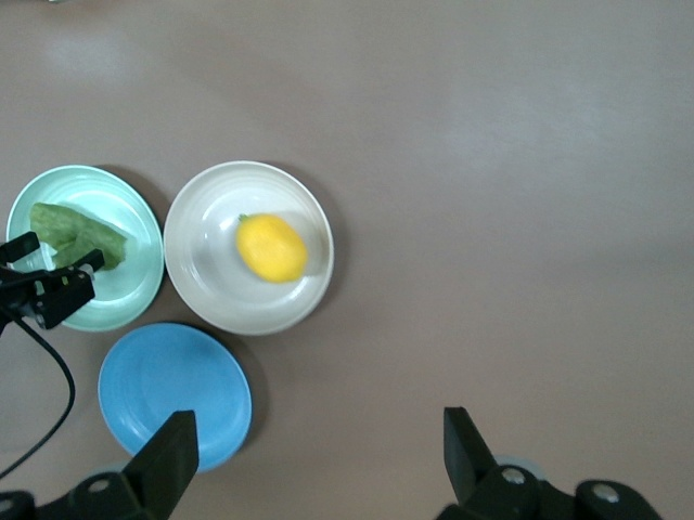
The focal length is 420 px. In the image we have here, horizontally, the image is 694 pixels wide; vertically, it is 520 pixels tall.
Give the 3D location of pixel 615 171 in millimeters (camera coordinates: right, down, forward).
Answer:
(284, -96, 445)

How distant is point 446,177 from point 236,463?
1.439 ft

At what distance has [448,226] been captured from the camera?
1.549 feet

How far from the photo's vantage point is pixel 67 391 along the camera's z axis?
1.811ft

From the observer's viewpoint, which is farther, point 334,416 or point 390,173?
point 334,416

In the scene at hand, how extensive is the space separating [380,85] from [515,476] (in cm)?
43.0

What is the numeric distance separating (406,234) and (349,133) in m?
0.130

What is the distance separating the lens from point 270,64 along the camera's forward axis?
464mm

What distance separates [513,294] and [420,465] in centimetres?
23.7

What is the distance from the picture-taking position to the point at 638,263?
454mm

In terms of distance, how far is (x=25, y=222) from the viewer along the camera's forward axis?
50.5 cm

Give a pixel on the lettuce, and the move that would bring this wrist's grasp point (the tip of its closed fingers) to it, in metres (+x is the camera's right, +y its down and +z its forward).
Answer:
[77,235], offset (-0.301, -0.090, 0.313)

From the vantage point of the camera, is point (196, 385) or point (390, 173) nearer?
point (390, 173)

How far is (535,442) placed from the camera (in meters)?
0.492

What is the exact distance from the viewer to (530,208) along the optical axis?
0.459 metres

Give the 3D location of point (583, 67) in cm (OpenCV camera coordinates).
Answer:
(24.4, -20.2, 43.2)

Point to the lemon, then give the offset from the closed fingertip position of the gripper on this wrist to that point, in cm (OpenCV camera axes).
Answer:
[271,248], offset (-6.9, -7.3, 26.6)

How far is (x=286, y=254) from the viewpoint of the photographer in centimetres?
43.7
